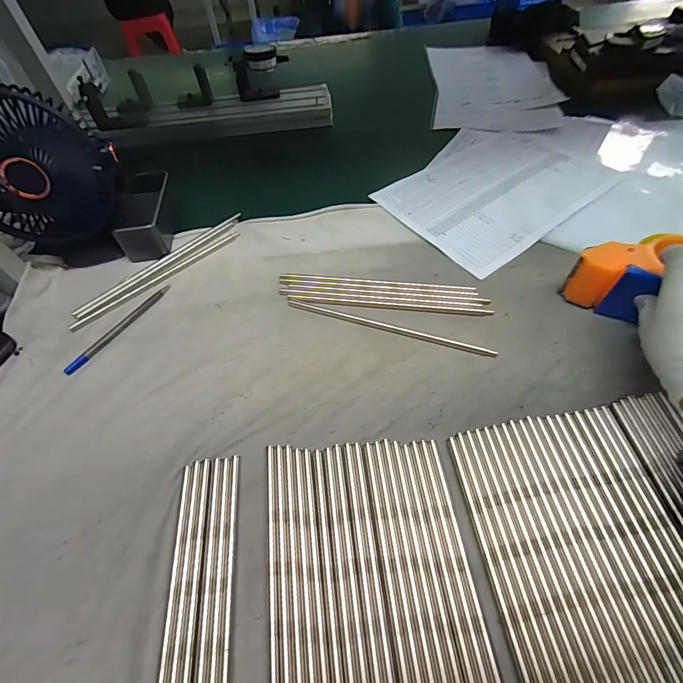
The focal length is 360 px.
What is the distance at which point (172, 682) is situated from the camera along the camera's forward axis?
0.762 feet

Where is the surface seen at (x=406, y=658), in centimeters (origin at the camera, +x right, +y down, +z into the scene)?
(4.2, 20.3, 23.2)

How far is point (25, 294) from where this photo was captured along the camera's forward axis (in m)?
0.433

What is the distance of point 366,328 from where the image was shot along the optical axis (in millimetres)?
386

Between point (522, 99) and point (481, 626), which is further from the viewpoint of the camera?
point (522, 99)

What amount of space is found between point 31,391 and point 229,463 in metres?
0.233

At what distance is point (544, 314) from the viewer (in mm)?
389

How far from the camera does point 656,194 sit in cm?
47.8

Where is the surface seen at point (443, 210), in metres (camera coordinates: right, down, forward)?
(0.140, -0.179, 0.495)

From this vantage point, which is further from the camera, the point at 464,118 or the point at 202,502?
the point at 464,118

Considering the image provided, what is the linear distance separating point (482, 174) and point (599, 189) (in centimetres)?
15.4

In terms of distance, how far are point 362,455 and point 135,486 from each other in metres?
0.197

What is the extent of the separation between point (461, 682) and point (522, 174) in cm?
58.1

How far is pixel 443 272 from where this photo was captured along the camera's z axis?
17.07 inches

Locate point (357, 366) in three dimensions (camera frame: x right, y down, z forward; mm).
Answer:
(16, 25, 360)

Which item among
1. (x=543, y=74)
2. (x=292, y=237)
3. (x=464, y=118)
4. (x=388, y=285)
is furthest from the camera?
(x=543, y=74)

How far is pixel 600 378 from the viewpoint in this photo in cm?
34.0

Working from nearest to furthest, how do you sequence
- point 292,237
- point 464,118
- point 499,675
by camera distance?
1. point 499,675
2. point 292,237
3. point 464,118

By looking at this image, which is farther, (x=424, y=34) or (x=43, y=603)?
(x=424, y=34)

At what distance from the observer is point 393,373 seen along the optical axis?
0.352 m

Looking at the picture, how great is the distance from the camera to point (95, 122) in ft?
2.051

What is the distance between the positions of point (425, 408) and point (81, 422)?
1.078 feet

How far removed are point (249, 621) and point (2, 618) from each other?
7.24 inches
